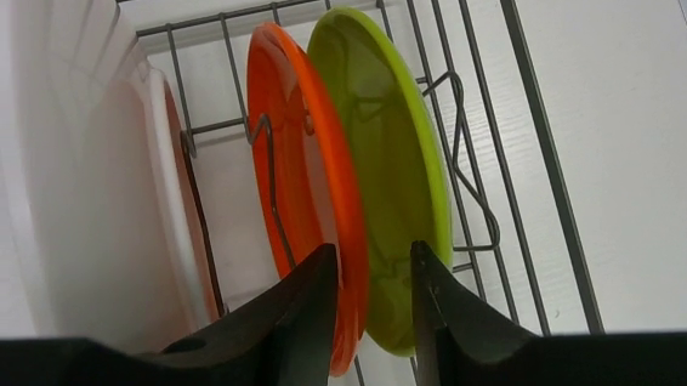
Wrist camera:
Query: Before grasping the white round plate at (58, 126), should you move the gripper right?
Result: no
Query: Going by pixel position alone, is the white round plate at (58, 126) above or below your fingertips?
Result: above
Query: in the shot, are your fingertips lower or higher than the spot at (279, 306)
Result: higher
